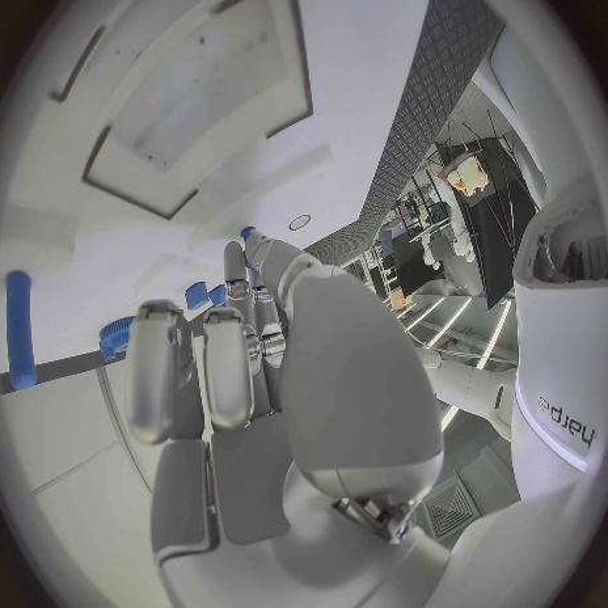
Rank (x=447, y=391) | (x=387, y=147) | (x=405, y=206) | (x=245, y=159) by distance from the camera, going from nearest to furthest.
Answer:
(x=245, y=159) → (x=387, y=147) → (x=447, y=391) → (x=405, y=206)

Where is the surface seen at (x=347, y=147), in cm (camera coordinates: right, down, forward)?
(2.9, -8.3, 9.7)

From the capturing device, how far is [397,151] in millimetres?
126

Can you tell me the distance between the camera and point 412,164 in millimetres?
154

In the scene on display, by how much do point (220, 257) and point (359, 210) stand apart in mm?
180

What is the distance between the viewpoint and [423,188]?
195.6 cm

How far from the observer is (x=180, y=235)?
9.1cm

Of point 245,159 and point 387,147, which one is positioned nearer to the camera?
point 245,159

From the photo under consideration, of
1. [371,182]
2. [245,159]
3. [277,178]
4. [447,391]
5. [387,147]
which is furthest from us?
[447,391]

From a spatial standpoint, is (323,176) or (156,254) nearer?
(156,254)

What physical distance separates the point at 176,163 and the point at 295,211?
107 millimetres

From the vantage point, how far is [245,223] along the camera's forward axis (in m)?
0.12

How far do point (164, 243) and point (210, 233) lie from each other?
0.03 m

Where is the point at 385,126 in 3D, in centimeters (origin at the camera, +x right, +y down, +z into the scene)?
(5.6, -9.7, 8.9)

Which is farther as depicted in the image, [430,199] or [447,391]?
[430,199]

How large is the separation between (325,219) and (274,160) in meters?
0.12

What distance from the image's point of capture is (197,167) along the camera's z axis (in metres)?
0.05

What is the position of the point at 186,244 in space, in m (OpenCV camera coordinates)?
(-0.081, -0.033, 0.102)

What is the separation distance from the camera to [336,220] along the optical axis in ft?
0.68

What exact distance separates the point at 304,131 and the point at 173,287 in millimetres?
152

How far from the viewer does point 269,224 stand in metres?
0.14

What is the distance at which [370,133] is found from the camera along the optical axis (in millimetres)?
91

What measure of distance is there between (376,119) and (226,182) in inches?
3.76
